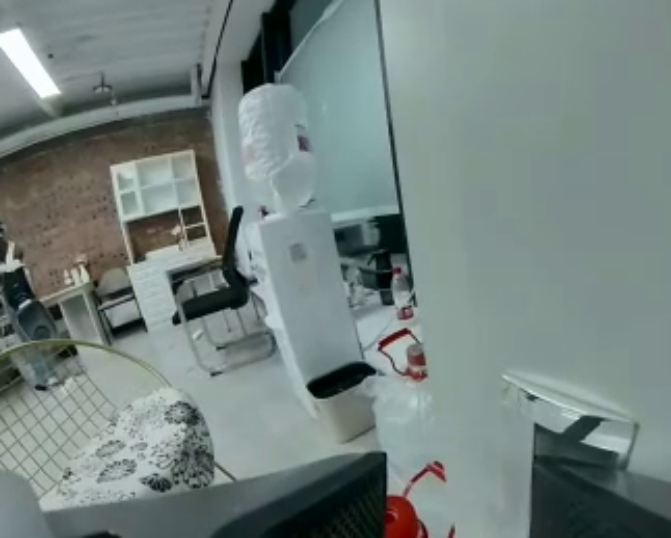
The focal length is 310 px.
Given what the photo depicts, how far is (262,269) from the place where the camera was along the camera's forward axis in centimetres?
123.8

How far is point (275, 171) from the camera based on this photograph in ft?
3.861

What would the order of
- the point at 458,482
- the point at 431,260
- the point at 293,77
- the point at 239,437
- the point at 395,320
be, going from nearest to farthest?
the point at 431,260, the point at 458,482, the point at 395,320, the point at 239,437, the point at 293,77

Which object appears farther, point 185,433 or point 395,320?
point 395,320

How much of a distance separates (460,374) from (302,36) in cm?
274.7

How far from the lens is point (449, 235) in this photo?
0.092 meters

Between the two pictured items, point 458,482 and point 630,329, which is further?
point 458,482

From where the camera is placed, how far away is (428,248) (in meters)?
0.103

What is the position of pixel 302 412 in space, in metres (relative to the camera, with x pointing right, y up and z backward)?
(-0.180, -0.642, -1.403)

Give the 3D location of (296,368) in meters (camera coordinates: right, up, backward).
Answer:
(-0.169, -0.389, -1.262)

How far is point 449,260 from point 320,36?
2210mm

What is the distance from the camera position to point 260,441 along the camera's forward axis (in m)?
1.284

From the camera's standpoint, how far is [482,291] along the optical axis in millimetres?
85

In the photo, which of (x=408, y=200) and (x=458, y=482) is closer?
(x=408, y=200)

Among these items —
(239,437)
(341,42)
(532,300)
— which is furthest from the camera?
(341,42)

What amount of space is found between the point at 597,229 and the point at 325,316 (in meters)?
1.214

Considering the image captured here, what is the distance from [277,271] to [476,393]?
1.112m

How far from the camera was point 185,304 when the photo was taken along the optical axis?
1.996 m

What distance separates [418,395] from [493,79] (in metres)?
0.657

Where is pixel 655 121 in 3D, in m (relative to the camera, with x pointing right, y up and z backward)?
(0.051, 0.029, -0.033)

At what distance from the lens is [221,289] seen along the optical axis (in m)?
2.128

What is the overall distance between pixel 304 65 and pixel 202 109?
2287 mm

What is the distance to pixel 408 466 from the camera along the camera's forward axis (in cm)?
60.9
